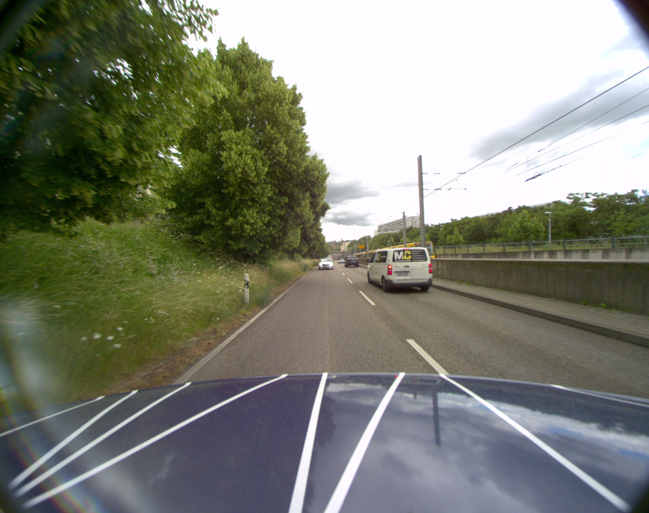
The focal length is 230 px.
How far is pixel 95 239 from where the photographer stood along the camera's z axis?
7.06m

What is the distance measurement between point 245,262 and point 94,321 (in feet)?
35.0

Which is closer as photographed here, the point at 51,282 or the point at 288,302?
the point at 51,282

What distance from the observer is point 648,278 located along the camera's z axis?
426cm

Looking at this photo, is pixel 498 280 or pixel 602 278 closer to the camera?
pixel 602 278

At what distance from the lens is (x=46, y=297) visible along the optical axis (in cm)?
424

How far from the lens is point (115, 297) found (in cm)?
434

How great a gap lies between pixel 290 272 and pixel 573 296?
16.4 meters

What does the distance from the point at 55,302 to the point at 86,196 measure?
2271 mm

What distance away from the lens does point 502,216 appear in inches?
2438

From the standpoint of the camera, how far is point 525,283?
271 inches

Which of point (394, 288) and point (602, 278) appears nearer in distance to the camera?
point (602, 278)

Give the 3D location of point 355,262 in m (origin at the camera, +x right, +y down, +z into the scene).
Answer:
(4.00, 0.43, 30.91)

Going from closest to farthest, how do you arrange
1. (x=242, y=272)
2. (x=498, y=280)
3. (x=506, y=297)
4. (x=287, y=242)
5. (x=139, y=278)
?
(x=139, y=278) → (x=506, y=297) → (x=498, y=280) → (x=242, y=272) → (x=287, y=242)

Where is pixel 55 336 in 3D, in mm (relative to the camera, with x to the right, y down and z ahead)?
(-3678, 1053, 3102)

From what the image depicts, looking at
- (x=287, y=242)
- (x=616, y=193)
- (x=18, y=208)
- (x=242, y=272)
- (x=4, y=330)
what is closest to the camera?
(x=4, y=330)

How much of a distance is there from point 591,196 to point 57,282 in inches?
2652

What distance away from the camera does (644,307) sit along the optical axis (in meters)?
4.34

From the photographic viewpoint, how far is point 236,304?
726cm

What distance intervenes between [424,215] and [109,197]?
13868 mm

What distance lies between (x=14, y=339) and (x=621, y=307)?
993 cm

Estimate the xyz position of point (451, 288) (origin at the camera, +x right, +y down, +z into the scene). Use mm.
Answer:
(5393, 1248, 9794)

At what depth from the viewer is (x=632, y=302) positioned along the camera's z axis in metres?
4.51
